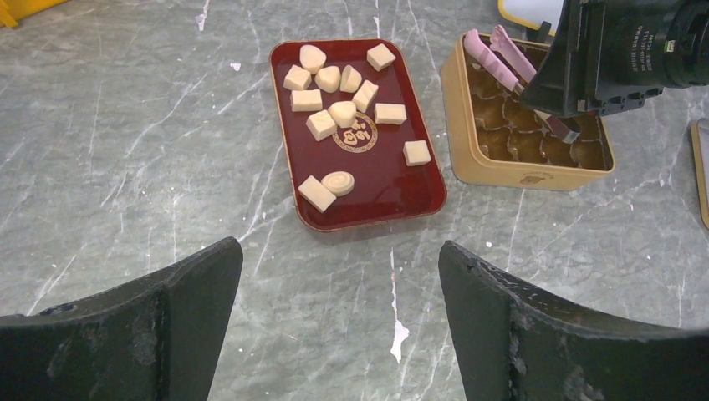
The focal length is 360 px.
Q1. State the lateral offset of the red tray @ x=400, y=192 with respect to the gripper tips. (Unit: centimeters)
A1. Right by 6 cm

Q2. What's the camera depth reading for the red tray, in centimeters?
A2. Around 41 cm

